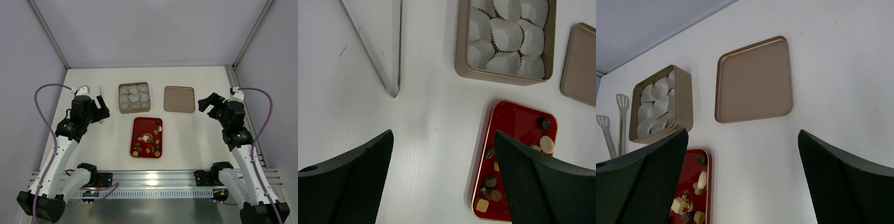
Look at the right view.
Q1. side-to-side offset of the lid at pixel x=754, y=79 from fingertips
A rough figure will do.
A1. 2 cm to the right.

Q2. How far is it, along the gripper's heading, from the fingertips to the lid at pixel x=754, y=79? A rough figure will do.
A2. 25 cm.

